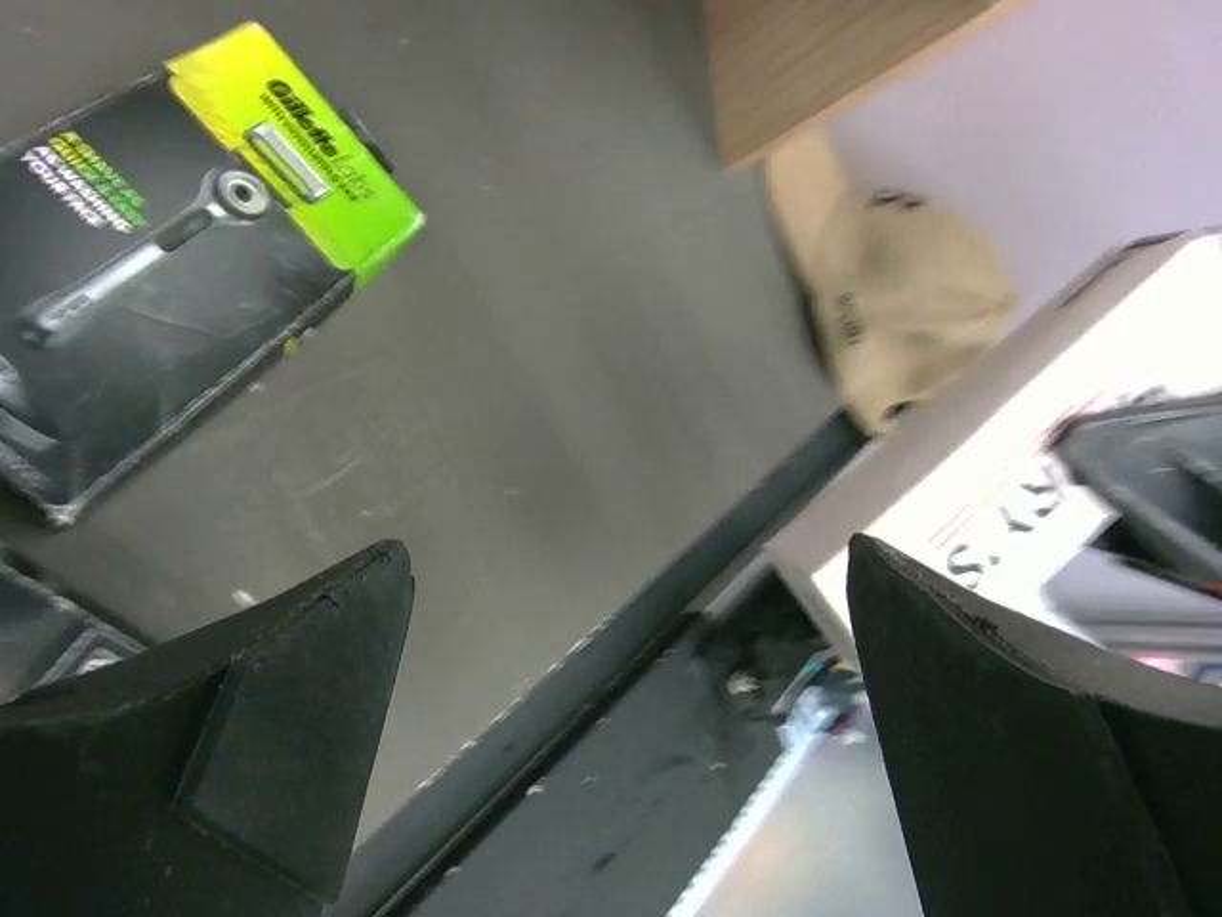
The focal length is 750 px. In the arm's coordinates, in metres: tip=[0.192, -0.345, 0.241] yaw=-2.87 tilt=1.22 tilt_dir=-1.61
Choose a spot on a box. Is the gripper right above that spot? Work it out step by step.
Box: at (193, 218)
Going straight down, the gripper lands at: (303, 599)
Error right in the picture ≈ -0.068 m
Error up in the picture ≈ 0.132 m
Picture right, in the arm's axes = (cos(yaw), sin(yaw)) = (cos(-2.87), sin(-2.87)) = (-0.963, -0.268)
Picture up, in the arm's axes = (-sin(yaw), cos(yaw)) = (0.268, -0.963)
Move = error right · picture right + error up · picture up = -0.068 · (-0.963, -0.268) + 0.132 · (0.268, -0.963) = (0.101, -0.109) m
Target = tip + move = (0.192, -0.345) + (0.101, -0.109) = (0.293, -0.454) m
Distance to move = √(0.101² + (-0.109)²) = 0.149 m
Lined up (within 0.02 m)? 0.149 ≥ 0.02, so no
